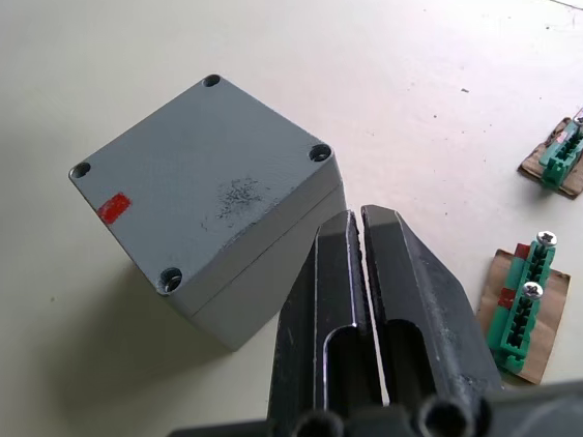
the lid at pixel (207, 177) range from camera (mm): 134
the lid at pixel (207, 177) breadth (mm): 68
